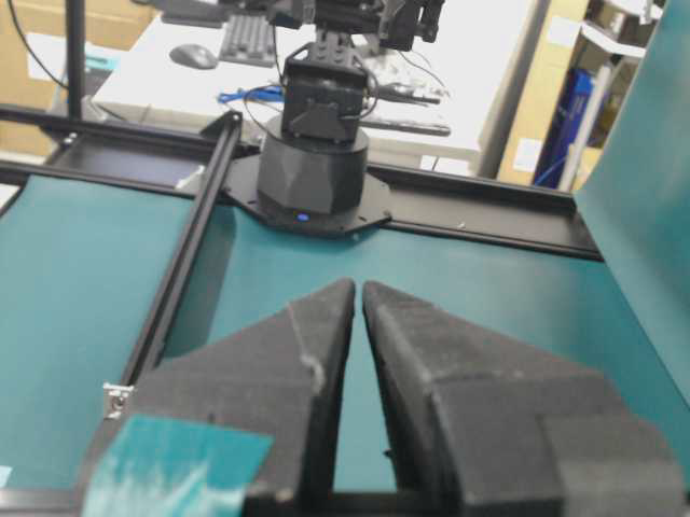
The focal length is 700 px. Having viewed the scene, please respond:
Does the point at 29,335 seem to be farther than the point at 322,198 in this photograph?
No

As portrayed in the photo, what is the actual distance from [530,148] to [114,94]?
1.469 metres

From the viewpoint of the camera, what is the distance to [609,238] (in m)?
0.897

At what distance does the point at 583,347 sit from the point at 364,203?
1.029 feet

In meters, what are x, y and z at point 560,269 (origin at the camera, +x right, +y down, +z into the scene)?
(0.264, 0.001, 0.844)

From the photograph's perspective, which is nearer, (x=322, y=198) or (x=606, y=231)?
(x=322, y=198)

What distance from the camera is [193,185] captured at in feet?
2.779

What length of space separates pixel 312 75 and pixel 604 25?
1821 millimetres

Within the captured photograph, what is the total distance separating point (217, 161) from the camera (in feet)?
2.825

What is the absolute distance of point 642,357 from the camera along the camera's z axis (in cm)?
71.1

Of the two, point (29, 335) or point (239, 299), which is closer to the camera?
point (29, 335)

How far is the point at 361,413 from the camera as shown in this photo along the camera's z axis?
1.848 ft

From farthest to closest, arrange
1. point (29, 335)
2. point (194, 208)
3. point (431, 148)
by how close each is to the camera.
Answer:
point (431, 148), point (194, 208), point (29, 335)

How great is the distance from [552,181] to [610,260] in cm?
204.1

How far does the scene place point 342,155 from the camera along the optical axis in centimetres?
78.2

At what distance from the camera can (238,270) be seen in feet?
2.329

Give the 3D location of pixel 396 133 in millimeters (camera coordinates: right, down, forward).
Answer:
(122, -300, 1548)

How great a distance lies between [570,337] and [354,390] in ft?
0.858

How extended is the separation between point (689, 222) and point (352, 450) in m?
0.428

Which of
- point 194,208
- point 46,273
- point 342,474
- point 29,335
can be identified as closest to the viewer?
point 342,474

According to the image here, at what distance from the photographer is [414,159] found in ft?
5.138

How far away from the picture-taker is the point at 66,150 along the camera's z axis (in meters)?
0.883

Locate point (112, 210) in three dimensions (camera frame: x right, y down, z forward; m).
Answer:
(-0.249, -0.064, 0.766)
